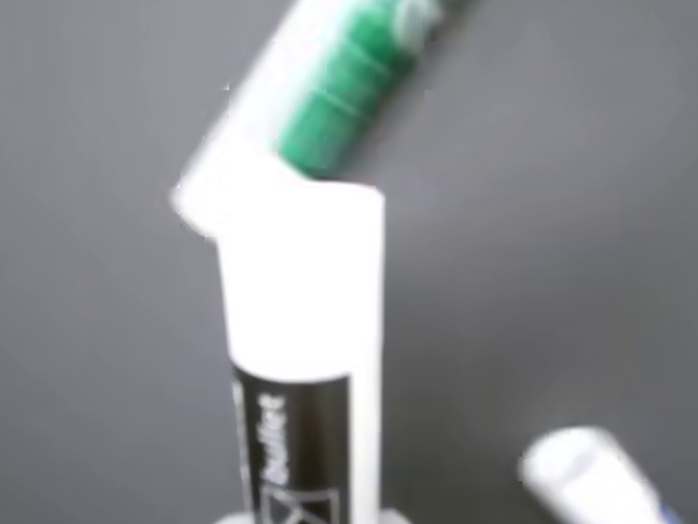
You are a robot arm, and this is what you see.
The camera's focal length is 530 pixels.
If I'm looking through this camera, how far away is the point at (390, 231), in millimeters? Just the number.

128

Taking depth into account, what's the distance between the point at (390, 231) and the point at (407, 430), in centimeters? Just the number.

5.7

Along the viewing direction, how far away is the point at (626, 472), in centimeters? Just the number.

12.2

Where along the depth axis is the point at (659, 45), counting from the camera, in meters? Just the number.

0.105

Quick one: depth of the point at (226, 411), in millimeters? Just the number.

158

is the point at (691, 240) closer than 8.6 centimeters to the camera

no

